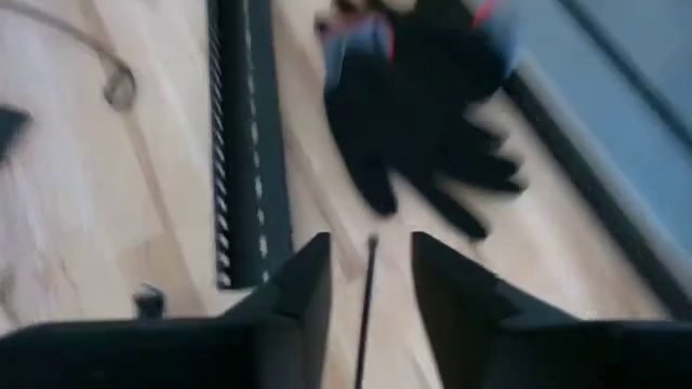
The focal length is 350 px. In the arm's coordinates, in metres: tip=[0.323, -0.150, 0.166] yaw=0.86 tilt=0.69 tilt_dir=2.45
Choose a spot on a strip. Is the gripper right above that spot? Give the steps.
Strip: pixel (368, 297)
Where the gripper would land: (362, 287)
Offset right in the picture ≈ 0.004 m
Offset up in the picture ≈ -0.008 m
Picture right, in the arm's axes = (cos(yaw), sin(yaw)) = (cos(0.86), sin(0.86)) = (0.652, 0.758)
Picture up, in the arm's axes = (-sin(yaw), cos(yaw)) = (-0.758, 0.652)
Move = offset right · picture right + offset up · picture up = 0.004 · (0.652, 0.758) + (-0.008) · (-0.758, 0.652) = (0.009, -0.002) m
Target = tip + move = (0.323, -0.150) + (0.009, -0.002) = (0.332, -0.152) m
Distance to move = √(0.009² + (-0.002)²) = 0.009 m
Lined up (within 0.02 m)? 0.009 < 0.02, so yes
